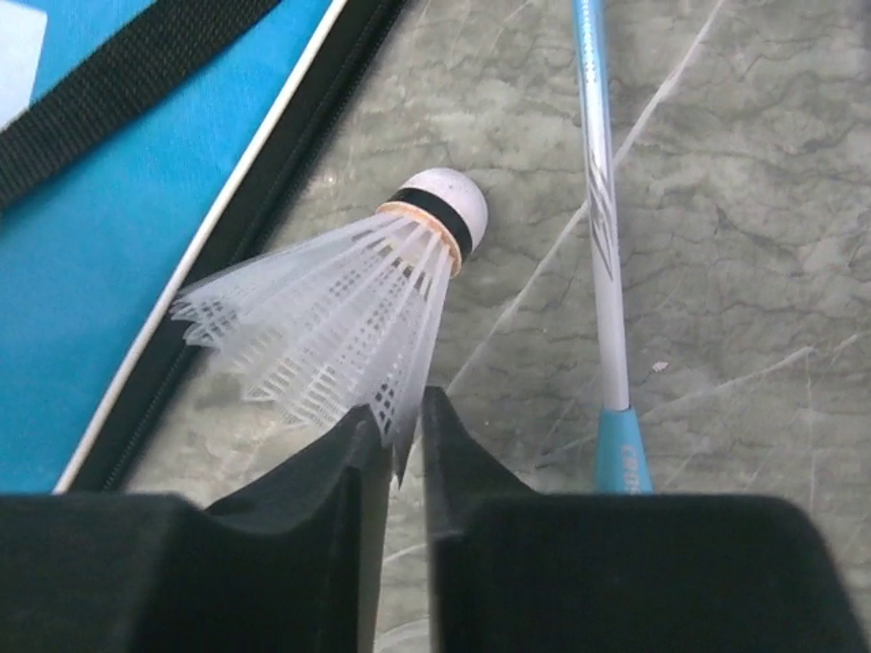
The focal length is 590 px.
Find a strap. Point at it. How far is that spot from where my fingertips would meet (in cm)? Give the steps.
Where the fingertips would meet: at (404, 398), depth ≈ 14.9 cm
Strap: at (181, 30), depth ≈ 15.4 cm
Forward = object depth - fingertip depth = 15.4 - 14.9 = 0.5 cm
Right of the fingertips ≈ -5.9 cm
Down from the fingertips ≈ -9.6 cm
Distance = √(forward² + right² + down²) = √(0.5² + (-5.9)² + (-9.6)²) = 11.3 cm
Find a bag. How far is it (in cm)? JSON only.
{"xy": [18, 357], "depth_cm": 16.6}
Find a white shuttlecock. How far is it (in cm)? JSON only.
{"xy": [317, 316], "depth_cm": 15.9}
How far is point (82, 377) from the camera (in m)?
0.168
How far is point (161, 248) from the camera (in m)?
0.163
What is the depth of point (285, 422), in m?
0.185
